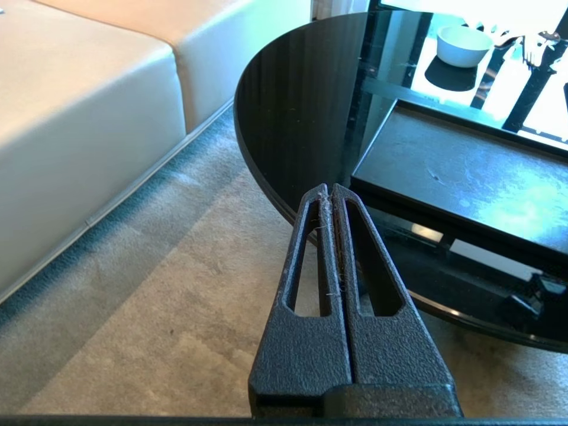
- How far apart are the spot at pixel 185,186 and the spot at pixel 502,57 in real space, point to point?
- 89.4 centimeters
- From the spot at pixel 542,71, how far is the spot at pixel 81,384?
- 116.9 centimeters
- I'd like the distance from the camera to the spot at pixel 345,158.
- 59.3 centimeters
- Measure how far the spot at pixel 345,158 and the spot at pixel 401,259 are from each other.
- 19.5 centimeters
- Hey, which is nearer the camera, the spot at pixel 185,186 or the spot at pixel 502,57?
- The spot at pixel 502,57
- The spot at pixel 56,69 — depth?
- 77.3 centimeters
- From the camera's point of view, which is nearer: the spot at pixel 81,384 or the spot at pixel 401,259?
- The spot at pixel 401,259
